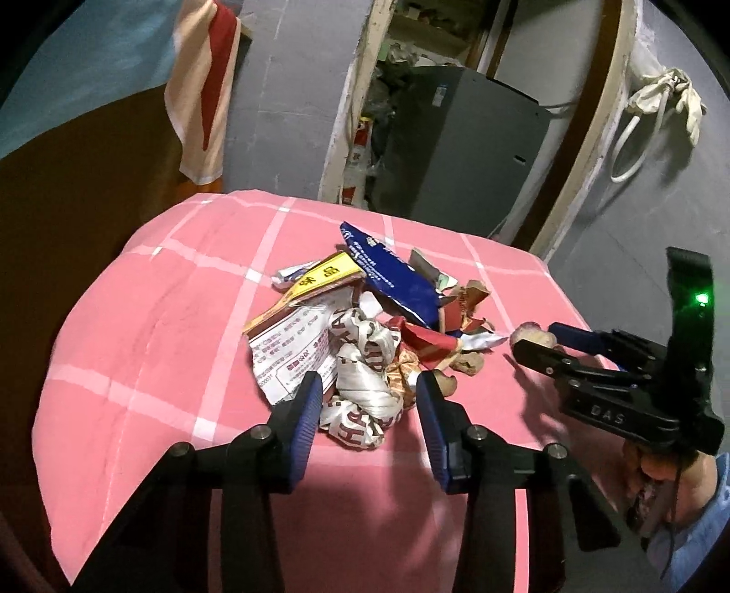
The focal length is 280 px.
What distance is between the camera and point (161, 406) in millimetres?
92

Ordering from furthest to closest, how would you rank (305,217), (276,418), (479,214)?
(479,214)
(305,217)
(276,418)

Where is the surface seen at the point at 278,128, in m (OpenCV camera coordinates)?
(-0.176, -0.359, 0.460)

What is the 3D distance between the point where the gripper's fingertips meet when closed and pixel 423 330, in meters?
0.047

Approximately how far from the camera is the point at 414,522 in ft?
0.308

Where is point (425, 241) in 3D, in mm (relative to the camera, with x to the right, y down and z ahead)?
(65, -72, 296)

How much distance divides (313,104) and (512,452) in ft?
1.959

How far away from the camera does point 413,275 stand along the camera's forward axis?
0.687 feet

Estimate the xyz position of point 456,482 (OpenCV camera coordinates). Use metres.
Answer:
(0.024, 0.046, 0.060)

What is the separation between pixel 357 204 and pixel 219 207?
1406 mm

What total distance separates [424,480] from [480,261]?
0.840ft

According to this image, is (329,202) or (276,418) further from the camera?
(329,202)

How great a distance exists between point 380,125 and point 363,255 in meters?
1.441

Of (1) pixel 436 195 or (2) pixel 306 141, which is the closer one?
(2) pixel 306 141

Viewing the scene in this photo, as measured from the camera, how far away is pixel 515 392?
0.555 ft

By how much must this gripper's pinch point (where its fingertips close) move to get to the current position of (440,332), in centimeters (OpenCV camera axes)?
(4.8, -1.8, 4.5)

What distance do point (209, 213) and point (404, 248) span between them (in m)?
0.186

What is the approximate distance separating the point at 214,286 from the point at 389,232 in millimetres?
189

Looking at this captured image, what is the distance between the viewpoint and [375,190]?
1426 millimetres

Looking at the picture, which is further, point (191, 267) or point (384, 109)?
point (384, 109)

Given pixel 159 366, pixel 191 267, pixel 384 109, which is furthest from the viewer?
pixel 384 109

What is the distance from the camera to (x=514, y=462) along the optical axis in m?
0.062

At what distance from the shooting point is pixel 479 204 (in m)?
1.056

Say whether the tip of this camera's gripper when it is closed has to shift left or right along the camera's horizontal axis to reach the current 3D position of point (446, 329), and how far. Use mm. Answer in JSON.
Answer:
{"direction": "right", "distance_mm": 52}

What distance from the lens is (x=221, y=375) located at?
0.388 feet

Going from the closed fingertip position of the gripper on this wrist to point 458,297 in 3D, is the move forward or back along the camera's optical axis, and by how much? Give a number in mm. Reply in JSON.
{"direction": "forward", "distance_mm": 52}

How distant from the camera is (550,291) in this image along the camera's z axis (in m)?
0.279
